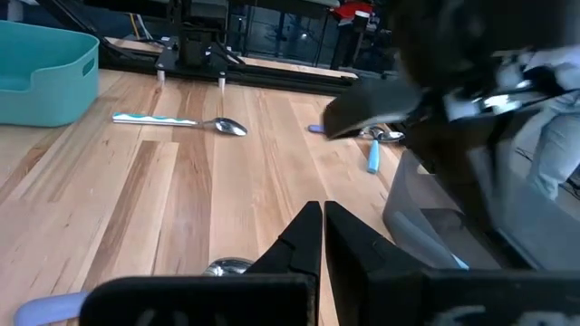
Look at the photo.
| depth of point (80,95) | 36cm |
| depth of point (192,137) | 40cm |
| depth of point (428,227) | 26cm |
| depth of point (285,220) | 31cm |
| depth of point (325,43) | 319cm |
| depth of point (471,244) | 34cm |
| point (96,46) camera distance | 39cm |
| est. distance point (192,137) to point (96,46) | 17cm |
